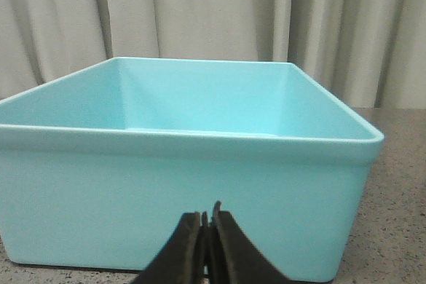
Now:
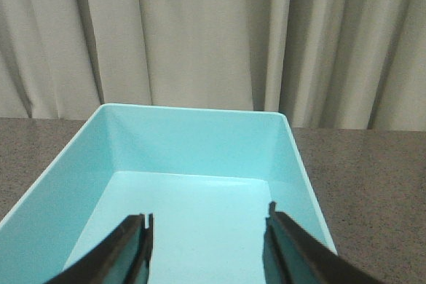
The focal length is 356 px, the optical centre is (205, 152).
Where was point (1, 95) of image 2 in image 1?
[16, 73]
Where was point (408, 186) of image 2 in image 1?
[421, 141]
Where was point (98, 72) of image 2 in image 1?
[110, 49]
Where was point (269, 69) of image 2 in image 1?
[275, 45]
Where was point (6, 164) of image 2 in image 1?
hidden
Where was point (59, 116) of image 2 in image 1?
hidden
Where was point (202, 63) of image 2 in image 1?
[210, 39]
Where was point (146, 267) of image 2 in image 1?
on the gripper
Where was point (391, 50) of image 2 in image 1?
[394, 27]
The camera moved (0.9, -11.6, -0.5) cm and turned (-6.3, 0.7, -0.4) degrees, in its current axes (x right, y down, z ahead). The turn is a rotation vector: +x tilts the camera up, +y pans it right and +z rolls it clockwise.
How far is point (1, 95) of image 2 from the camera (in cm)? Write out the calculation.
Match in image 1: (16, 73)
Lens distortion: small
Without the rotation = (16, 73) rotated by (6.3, -0.7, 0.4) degrees = (5, 29)
Parallax in y = 29 - 95 = -66 px
Pixels from centre = 29 - 152 = -123 px
Depth = (focal length * move down - pixels from centre * move ahead) / parallax = (356 * (-11.6) - (-123) * (-0.5)) / (-66) = (-4129.6 - 61.5) / (-66) = -4191.1 / (-66) = 63.5 cm
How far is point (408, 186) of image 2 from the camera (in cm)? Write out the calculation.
Match in image 1: (421, 141)
Lens distortion: small
Without the rotation = (421, 141) rotated by (6.3, -0.7, 0.4) degrees = (417, 103)
Parallax in y = 103 - 186 = -83 px
Pixels from centre = 103 - 152 = -49 px
Depth = (focal length * move down - pixels from centre * move ahead) / parallax = (356 * (-11.6) - (-49) * (-0.5)) / (-83) = (-4129.6 - 24.5) / (-83) = -4154.1 / (-83) = 50.0 cm
